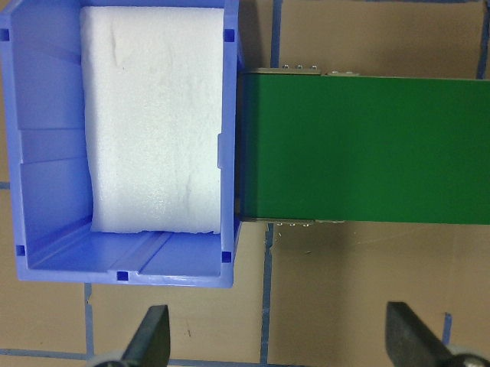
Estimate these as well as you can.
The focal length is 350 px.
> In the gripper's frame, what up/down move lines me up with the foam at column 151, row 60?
17.0 cm up
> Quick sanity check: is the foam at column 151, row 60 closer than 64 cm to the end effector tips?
Yes
